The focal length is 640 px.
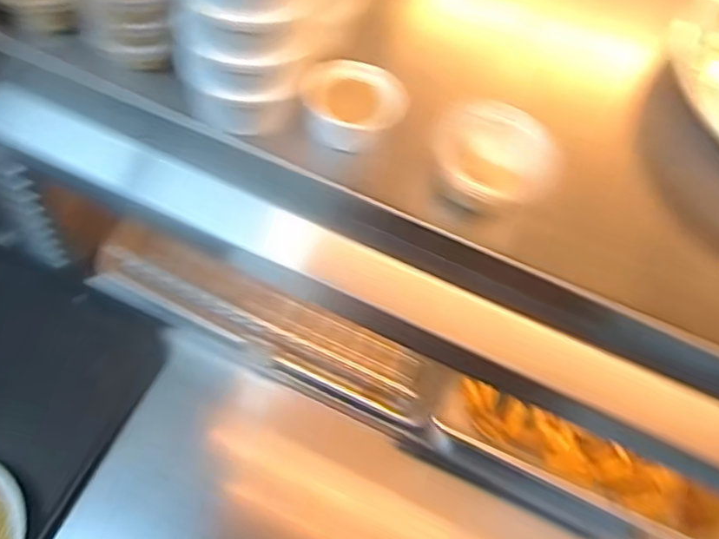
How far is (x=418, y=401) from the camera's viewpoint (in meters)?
0.78

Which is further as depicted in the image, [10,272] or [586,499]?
[10,272]

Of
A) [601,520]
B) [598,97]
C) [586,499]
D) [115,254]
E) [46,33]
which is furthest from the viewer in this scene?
[601,520]

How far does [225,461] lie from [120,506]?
170mm

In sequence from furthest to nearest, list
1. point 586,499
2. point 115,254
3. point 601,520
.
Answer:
point 601,520, point 115,254, point 586,499

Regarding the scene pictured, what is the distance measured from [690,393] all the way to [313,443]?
587 millimetres

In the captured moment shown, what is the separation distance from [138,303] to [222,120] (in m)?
0.41

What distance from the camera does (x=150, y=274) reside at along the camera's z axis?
0.76m

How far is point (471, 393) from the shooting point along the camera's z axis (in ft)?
2.58

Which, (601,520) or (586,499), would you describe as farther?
(601,520)

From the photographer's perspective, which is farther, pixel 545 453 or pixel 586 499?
pixel 545 453

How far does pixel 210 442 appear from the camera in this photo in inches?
39.57

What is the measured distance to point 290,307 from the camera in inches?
31.75

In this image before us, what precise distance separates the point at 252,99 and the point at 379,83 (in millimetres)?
86

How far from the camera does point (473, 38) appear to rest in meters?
0.52

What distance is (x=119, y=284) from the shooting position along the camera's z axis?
763mm

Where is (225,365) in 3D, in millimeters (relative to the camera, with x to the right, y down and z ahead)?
(-211, 148, 986)

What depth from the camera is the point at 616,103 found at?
0.51 meters

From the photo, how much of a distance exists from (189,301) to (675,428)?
1.713 ft

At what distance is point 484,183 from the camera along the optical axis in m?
0.40

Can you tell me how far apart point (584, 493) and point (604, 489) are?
0.09 metres

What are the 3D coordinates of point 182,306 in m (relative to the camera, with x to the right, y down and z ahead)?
(-0.216, 0.044, 0.759)

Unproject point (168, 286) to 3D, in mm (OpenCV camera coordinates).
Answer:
(-234, 20, 757)
